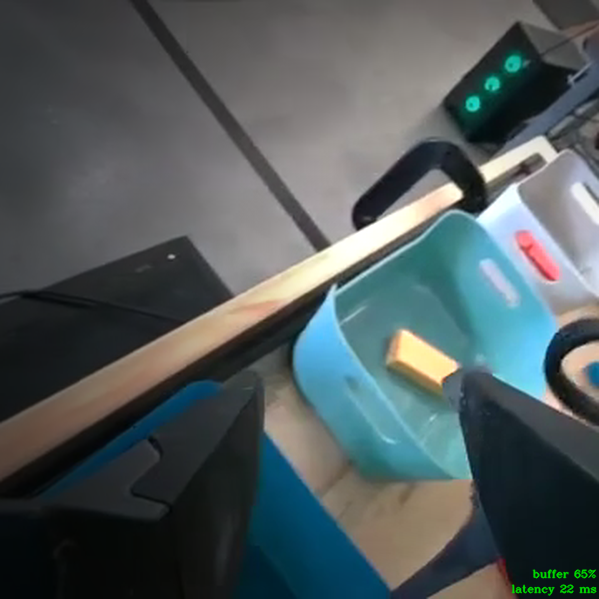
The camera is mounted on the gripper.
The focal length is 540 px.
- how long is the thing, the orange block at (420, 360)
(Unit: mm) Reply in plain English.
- The overall length of the orange block at (420, 360) works out to 52 mm.
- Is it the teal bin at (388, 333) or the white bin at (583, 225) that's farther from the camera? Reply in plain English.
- Checking the teal bin at (388, 333) against the white bin at (583, 225), the farther from the camera turns out to be the white bin.
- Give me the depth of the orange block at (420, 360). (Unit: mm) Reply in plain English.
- The camera sees the orange block at (420, 360) at a depth of 419 mm.
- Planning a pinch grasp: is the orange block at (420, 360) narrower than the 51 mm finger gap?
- Yes.
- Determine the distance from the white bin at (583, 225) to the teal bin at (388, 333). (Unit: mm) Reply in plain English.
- Measured point to point, the white bin at (583, 225) and the teal bin at (388, 333) are 353 mm apart.
